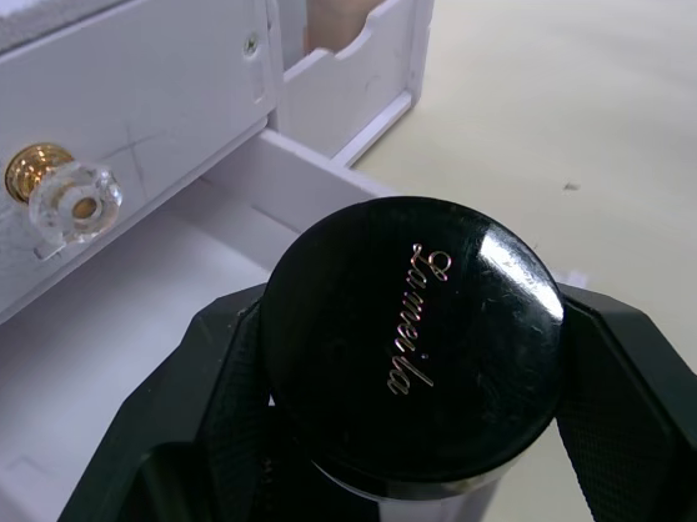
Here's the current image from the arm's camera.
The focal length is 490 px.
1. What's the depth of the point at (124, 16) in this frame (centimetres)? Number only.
10.5
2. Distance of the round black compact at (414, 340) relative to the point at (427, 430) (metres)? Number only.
0.013
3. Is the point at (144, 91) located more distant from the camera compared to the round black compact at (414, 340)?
Yes
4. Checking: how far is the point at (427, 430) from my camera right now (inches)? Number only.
2.7
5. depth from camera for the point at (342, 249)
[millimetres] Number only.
82
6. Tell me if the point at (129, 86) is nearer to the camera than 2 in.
No
